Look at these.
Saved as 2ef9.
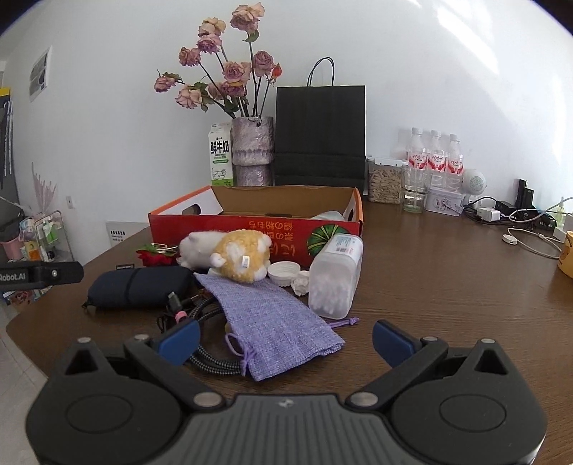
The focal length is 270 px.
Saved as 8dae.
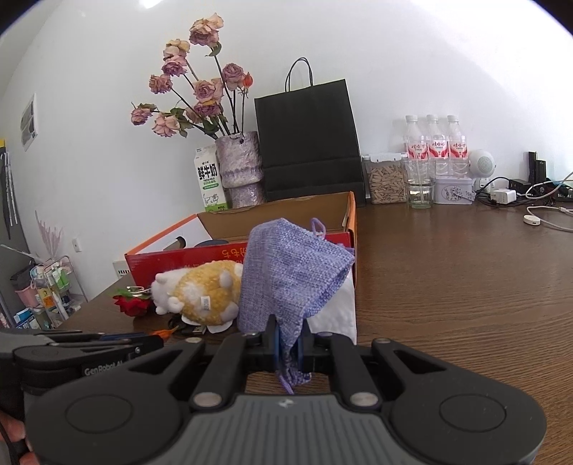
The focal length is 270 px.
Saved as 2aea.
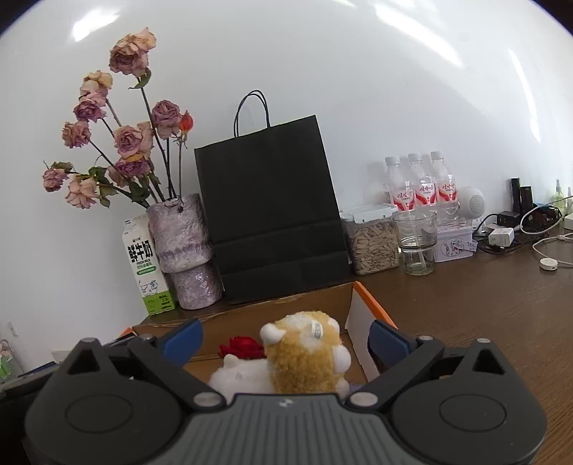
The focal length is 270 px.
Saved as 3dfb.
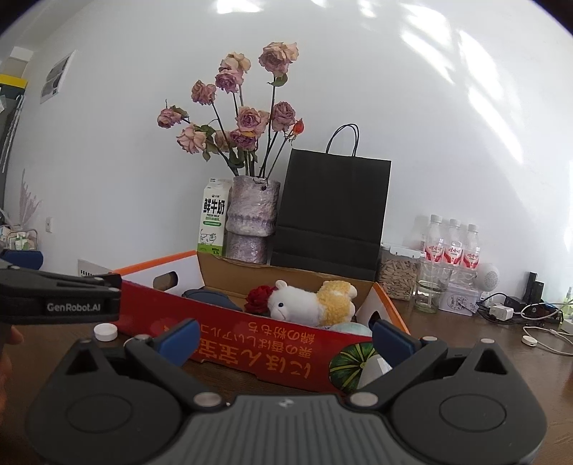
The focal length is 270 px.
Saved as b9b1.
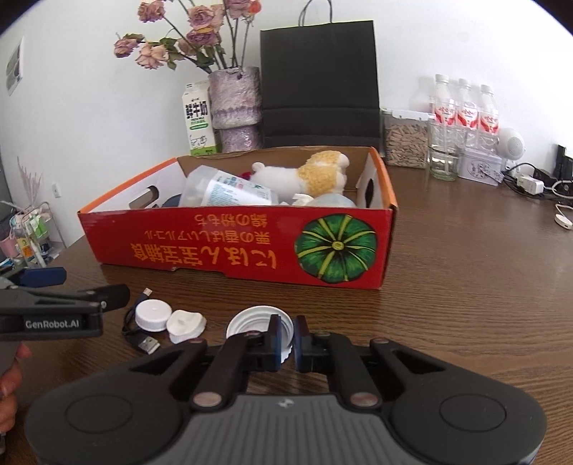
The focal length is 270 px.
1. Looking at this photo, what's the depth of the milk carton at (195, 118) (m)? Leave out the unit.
0.596
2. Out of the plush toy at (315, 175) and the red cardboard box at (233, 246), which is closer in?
red cardboard box
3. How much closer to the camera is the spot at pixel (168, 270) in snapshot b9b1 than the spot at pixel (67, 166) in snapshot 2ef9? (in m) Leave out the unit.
0.872
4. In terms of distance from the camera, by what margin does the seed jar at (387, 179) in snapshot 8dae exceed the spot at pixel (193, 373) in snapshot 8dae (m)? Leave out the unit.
0.540
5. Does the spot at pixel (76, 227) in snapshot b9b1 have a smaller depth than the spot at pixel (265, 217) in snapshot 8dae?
No.
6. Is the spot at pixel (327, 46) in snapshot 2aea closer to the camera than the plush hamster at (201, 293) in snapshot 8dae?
No.
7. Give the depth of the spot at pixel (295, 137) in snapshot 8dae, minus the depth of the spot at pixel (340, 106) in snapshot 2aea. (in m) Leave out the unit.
0.100
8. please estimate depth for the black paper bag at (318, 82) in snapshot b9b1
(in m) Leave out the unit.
0.473
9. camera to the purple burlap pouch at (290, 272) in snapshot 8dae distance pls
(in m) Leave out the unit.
0.134
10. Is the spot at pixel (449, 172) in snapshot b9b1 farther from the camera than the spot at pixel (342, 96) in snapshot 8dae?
No.
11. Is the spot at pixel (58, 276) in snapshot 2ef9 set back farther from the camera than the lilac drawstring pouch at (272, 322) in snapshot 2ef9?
No.
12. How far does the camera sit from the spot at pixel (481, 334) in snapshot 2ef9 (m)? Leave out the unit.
0.227
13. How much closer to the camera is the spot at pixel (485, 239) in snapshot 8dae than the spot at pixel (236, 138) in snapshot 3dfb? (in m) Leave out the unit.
0.210
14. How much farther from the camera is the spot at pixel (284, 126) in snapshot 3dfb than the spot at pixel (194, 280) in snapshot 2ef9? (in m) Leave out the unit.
0.233
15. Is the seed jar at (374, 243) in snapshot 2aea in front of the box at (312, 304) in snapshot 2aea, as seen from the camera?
No.
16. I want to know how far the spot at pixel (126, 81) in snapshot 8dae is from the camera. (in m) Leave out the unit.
0.780
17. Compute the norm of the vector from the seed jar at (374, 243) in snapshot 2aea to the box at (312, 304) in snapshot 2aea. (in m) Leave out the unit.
0.244
